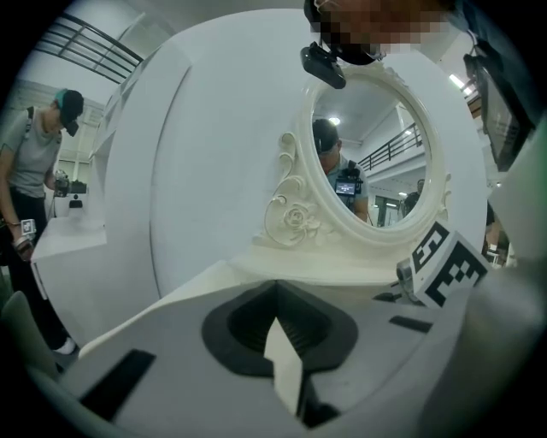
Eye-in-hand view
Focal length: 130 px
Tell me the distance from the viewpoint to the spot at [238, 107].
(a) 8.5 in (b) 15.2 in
b
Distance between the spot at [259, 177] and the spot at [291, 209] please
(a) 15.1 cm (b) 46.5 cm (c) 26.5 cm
a
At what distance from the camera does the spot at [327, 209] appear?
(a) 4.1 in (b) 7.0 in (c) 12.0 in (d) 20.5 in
c
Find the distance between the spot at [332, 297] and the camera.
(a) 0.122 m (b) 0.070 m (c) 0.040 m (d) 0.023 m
b
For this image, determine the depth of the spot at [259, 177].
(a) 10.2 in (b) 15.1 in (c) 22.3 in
b
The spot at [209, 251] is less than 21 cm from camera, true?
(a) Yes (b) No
b
